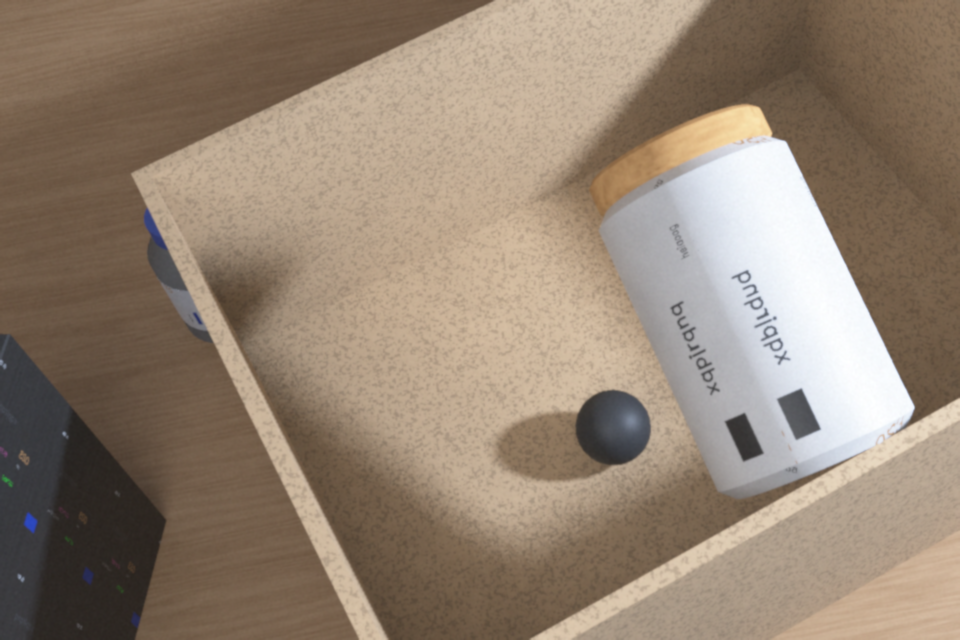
Question: Please verify whether the lens is less than 2000 mm from pixel (387, 33). (yes/no)
Answer: yes

Question: From this vantage point, how far off is the jar near (747, 302) in mm? Digits only.
Answer: 514

Question: How far apart are the jar near (747, 302) and the ball near (613, 427) in real space, point to point in mm? Digits only.
Answer: 175

Question: The ball near (613, 427) — depth in mm? Digits only.
Answer: 673

Question: Estimate how far pixel (286, 494) lies from pixel (759, 430) in the physical scene. Measure in mm. Digits only.
Answer: 303

Question: please estimate depth for pixel (638, 40)
Measure in mm. Digits only.
Answer: 725

Question: which of pixel (286, 494) and pixel (280, 467) does the camera see from farther away
Answer: pixel (286, 494)

Question: Find the depth of pixel (422, 615). Measure in mm. Digits only.
Answer: 673

